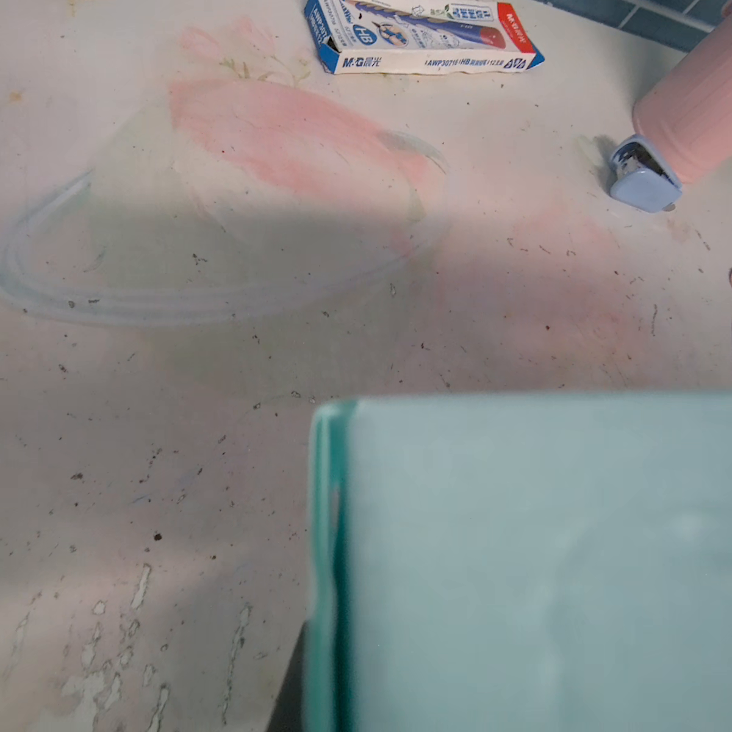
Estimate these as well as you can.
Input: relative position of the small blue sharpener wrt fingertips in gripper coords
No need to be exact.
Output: Right: 0.26 m, up: 0.08 m and forward: 0.31 m.
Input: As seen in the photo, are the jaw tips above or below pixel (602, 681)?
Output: Above.
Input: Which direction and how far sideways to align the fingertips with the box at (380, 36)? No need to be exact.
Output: Right: 0.04 m.
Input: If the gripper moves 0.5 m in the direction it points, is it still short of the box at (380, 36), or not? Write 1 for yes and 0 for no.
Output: 0
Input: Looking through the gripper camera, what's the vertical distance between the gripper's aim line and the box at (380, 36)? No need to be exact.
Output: Up: 0.17 m.
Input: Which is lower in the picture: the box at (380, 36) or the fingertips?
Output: The fingertips.
